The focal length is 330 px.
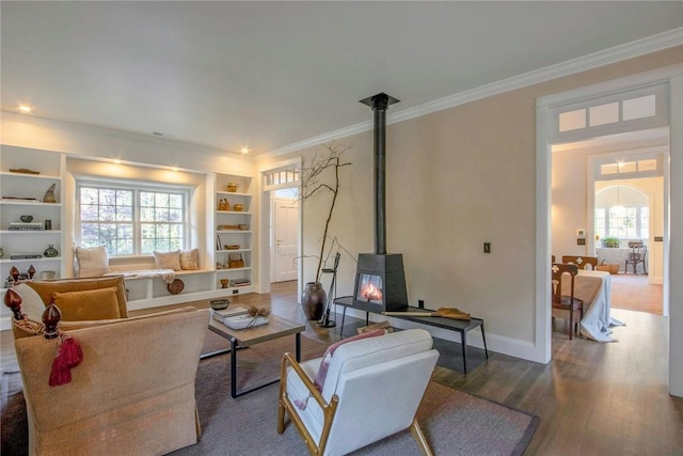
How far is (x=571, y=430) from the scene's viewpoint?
2070 mm

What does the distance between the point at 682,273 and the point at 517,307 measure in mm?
1223

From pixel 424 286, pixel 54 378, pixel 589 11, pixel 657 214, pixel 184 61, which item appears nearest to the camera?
pixel 54 378

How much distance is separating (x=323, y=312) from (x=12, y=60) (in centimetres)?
412

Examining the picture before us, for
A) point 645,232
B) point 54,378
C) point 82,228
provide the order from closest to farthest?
point 54,378
point 82,228
point 645,232

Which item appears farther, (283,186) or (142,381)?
(283,186)

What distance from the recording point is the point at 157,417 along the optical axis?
181 cm

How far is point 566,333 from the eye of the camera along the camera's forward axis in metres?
4.02

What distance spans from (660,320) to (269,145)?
631cm

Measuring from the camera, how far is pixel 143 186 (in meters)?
5.77

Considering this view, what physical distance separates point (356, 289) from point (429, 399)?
1.68m

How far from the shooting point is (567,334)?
397 cm

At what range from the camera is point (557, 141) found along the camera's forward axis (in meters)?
3.09

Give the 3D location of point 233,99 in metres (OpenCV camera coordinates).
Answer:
(-1.24, -1.47, 3.78)

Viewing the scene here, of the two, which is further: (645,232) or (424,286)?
(645,232)

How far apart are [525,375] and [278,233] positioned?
6.26 metres

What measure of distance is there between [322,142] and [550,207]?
333cm

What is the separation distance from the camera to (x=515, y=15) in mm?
2285

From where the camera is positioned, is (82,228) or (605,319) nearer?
(605,319)

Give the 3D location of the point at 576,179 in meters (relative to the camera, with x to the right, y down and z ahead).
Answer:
(4.20, -0.86, 5.89)

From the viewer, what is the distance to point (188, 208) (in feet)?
20.8

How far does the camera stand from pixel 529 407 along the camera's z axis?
234cm

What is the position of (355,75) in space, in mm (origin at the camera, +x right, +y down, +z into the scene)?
(139, -1476, 3195)
